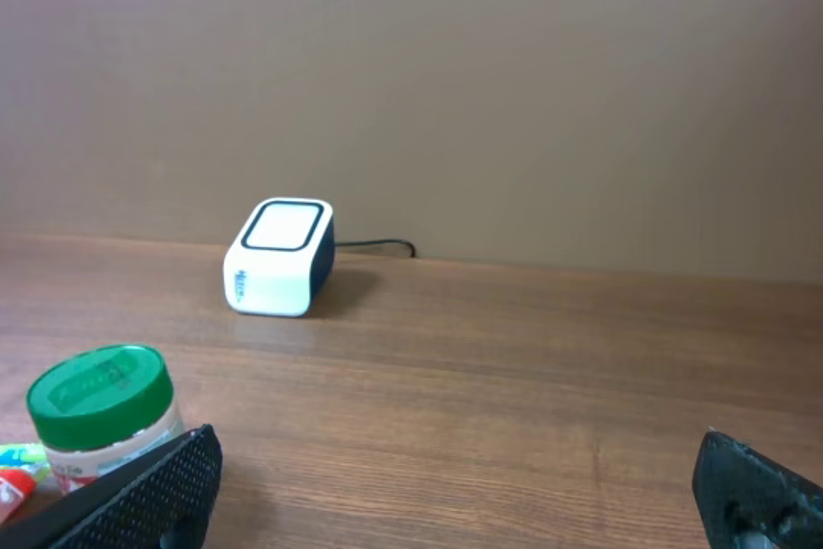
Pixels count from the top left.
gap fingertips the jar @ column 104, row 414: 0.24m
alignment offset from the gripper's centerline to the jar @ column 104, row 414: 0.18m to the left, 0.10m down
